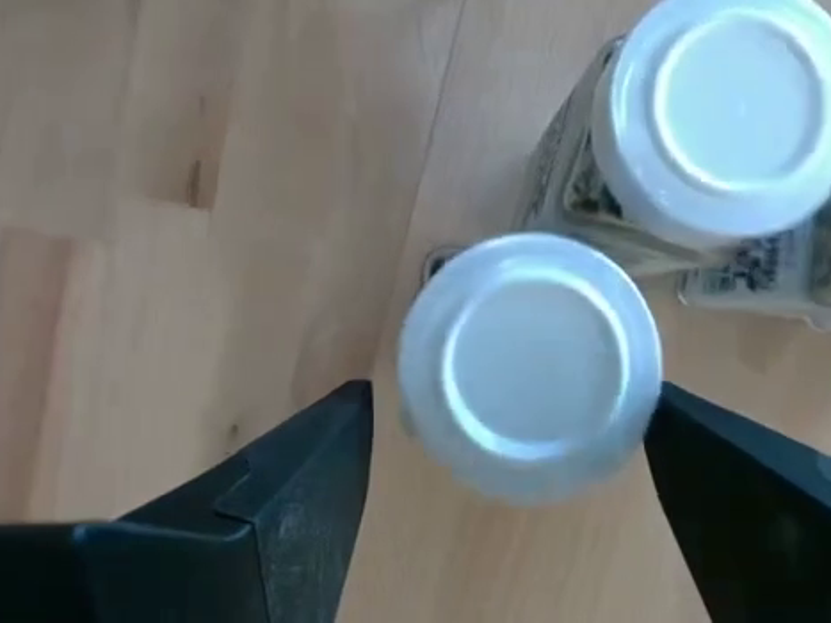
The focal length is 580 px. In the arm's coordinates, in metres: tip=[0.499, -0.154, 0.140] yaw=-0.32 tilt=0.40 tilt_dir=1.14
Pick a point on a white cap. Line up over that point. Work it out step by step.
White cap: pixel (529, 353)
Going straight down, the gripper lands at: (511, 404)
Offset right in the image ≈ 0.001 m
Offset up in the image ≈ 0.010 m
Image right, in the arm's axes = (cos(yaw), sin(yaw)) = (cos(-0.32), sin(-0.32)) = (0.949, -0.315)
Image up, in the arm's axes = (-sin(yaw), cos(yaw)) = (0.315, 0.949)
Move = offset right × image right + offset up × image up = 0.001 × (0.949, -0.315) + 0.010 × (0.315, 0.949) = (0.004, 0.009) m
New position = tip + move = (0.499, -0.154) + (0.004, 0.009) = (0.503, -0.145) m
Distance to move = √(0.004² + 0.009²) = 0.010 m
Already lined up (within 0.02 m)? 0.010 < 0.02, so yes
